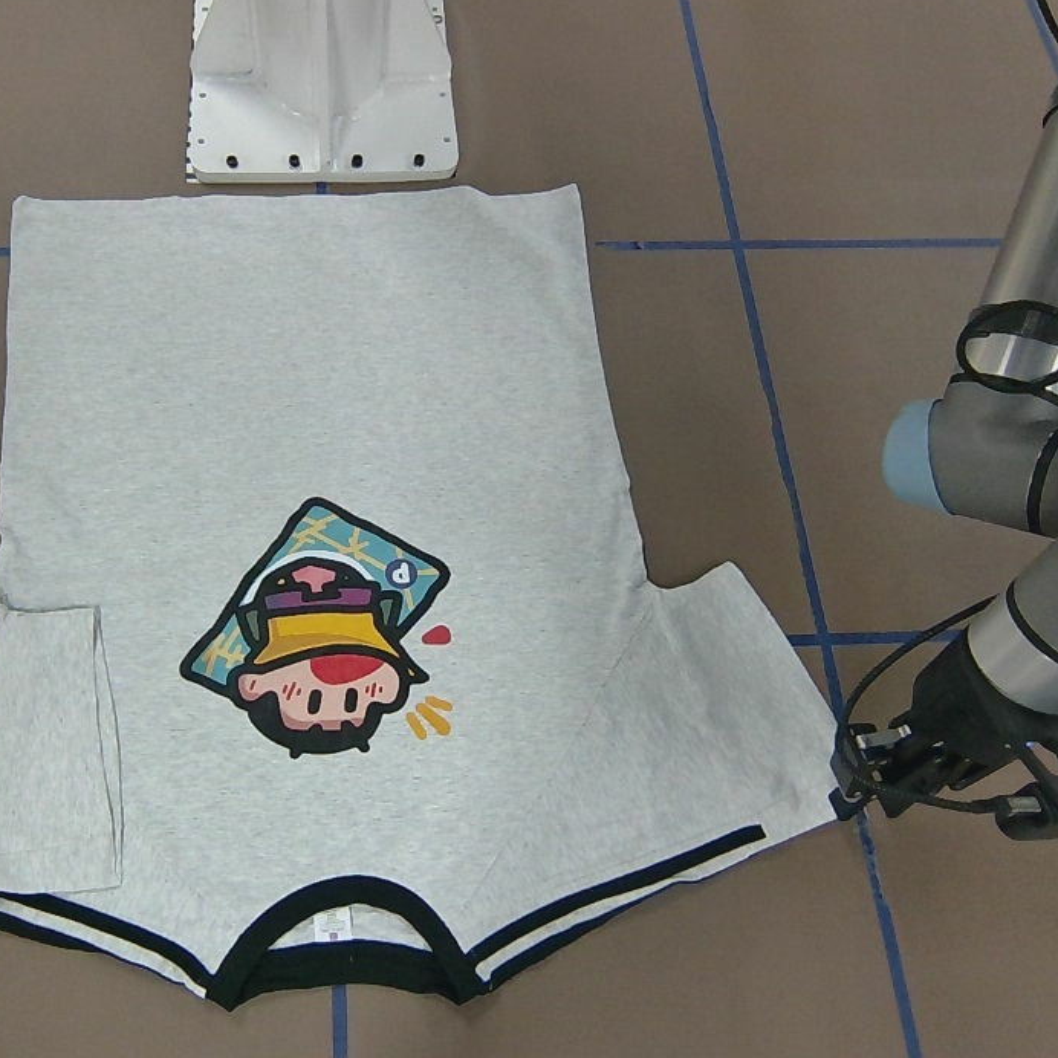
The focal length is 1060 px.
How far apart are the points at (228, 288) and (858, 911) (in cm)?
72.9
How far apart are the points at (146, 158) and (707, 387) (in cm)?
58.1
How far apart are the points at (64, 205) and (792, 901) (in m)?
0.871
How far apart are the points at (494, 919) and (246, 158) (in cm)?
72.0
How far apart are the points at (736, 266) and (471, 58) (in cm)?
35.8
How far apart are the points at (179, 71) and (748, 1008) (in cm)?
98.7
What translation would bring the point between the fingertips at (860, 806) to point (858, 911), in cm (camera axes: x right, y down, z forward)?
-0.4, 7.5, -0.7
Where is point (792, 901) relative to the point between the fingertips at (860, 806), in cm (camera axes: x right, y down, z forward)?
-5.1, 6.8, -0.6
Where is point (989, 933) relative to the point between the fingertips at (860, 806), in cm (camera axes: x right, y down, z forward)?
9.2, 9.1, -0.7
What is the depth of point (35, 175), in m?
1.017
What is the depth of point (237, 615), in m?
0.843
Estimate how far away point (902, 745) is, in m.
0.683
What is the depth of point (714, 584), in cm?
86.3
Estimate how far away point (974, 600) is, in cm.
88.0
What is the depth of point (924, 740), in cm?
68.0
